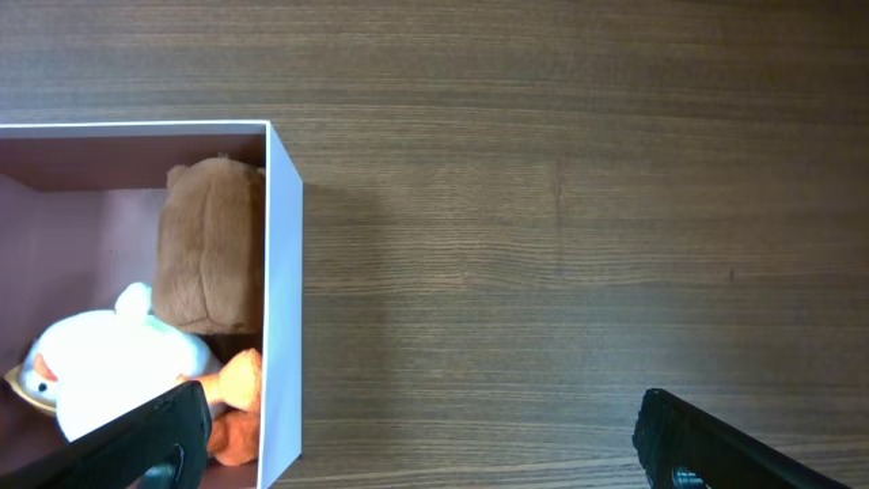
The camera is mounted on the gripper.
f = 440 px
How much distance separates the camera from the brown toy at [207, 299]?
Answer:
9.4 in
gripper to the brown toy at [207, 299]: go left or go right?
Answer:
left
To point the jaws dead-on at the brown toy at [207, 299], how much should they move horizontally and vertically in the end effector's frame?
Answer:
left by 4.8 in / down by 2.2 in
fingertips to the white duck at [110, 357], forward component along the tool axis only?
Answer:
4.5 in
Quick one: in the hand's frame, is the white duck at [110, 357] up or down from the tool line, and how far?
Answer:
down by 3.3 in
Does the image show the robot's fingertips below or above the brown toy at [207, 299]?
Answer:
below
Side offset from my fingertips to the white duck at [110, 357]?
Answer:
left by 6.8 in
